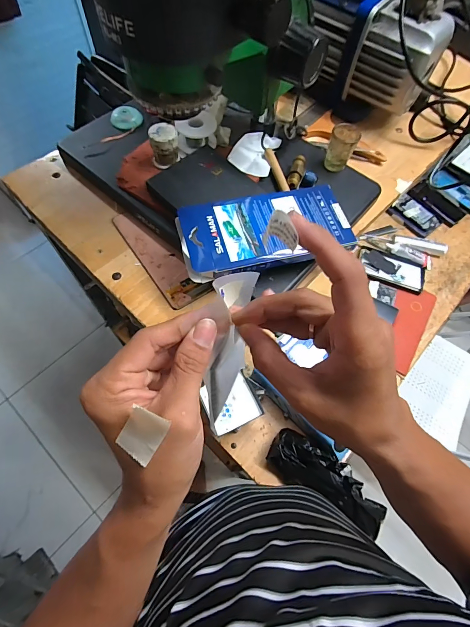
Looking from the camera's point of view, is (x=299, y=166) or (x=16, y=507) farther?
(x=16, y=507)

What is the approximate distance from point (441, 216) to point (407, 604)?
1.00m

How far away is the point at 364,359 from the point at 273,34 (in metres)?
0.24

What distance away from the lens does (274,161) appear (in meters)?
0.43

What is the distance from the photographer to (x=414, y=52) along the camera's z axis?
41.0 cm

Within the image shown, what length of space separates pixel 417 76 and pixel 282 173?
0.23 m

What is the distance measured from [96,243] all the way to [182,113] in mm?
186

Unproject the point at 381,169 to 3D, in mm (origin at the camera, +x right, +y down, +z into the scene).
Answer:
(216, -213, 479)

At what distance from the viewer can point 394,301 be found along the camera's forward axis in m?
0.82

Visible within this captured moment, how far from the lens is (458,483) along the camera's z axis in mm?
249

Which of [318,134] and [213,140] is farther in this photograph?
[318,134]

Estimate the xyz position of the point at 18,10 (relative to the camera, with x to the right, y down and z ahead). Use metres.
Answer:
(-0.650, -0.913, 0.975)

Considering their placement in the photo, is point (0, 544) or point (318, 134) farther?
point (0, 544)

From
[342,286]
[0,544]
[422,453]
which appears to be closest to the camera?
[342,286]

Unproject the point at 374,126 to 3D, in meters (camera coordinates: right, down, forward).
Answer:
(0.225, -0.301, 0.523)

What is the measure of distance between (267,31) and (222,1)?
1.42 inches

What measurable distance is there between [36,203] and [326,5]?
0.47m

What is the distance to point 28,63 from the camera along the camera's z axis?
1103mm

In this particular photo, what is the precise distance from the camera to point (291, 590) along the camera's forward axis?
247 mm

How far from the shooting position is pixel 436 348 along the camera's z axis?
3.526 ft

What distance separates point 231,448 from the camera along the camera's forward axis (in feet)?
2.20

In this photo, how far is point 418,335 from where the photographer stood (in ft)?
2.60

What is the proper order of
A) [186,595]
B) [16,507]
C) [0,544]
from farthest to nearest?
[16,507] > [0,544] > [186,595]
